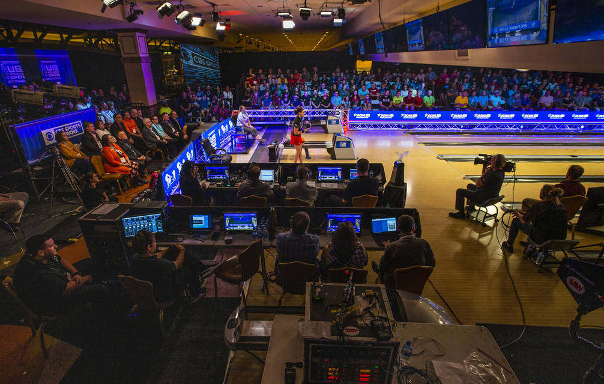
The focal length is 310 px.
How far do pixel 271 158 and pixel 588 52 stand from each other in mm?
7267

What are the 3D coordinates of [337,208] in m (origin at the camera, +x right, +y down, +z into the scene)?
(0.53, 0.25, 4.64)

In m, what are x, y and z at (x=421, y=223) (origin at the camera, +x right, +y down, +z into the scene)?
(2.39, 0.62, 6.25)

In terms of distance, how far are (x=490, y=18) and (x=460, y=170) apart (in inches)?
187

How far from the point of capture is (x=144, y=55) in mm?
12233

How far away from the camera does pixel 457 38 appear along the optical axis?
20.9 ft

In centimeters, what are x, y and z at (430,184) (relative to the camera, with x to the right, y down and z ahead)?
(336, -21, 817)

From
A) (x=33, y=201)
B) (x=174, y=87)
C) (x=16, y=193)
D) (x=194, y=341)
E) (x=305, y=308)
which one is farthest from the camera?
(x=174, y=87)

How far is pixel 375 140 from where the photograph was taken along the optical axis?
12.3 meters

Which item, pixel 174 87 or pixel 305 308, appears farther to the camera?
pixel 174 87

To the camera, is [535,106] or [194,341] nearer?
[194,341]

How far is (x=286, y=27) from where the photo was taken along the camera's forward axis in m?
10.7

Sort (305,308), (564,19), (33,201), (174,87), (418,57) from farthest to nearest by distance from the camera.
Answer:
(174,87)
(418,57)
(33,201)
(564,19)
(305,308)

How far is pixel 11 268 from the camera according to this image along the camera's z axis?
481 cm

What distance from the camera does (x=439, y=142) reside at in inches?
473

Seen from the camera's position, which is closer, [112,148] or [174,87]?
[112,148]

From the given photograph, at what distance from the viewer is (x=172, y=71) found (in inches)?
800

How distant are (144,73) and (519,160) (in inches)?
545

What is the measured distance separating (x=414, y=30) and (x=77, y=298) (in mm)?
8936

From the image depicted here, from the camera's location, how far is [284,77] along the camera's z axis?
678 inches

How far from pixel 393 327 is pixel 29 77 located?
674 inches

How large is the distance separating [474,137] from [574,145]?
3.36m

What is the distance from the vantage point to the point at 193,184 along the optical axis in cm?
577
